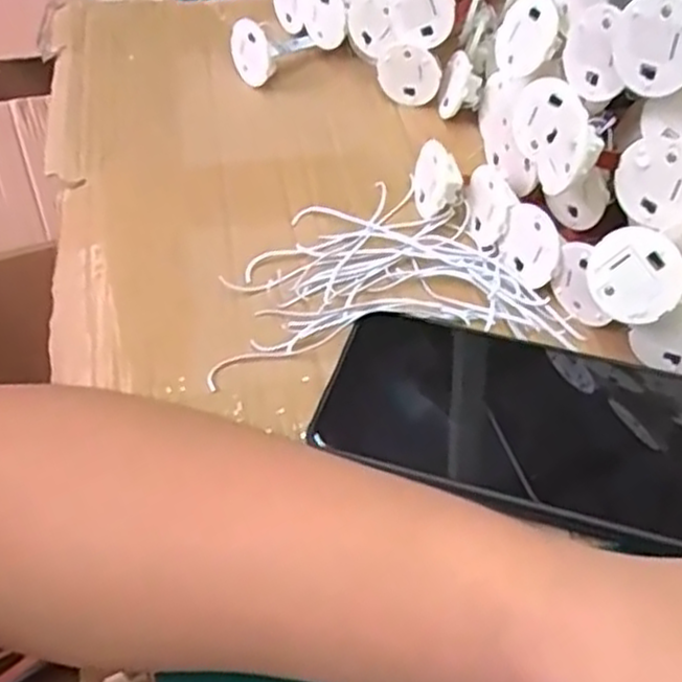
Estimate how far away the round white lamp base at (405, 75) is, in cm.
46.4
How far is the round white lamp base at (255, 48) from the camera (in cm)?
47.3
